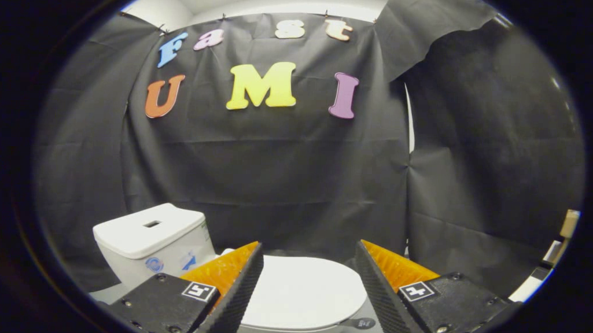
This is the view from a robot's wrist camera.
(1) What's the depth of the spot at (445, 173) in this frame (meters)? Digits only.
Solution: 0.632
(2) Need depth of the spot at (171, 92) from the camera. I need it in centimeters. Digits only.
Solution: 99.1
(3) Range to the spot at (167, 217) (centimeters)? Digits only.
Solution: 47.9
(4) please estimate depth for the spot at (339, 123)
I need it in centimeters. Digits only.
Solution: 102.0
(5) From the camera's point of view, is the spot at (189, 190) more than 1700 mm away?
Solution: no
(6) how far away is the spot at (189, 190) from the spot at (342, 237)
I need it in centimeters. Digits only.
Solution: 104.6
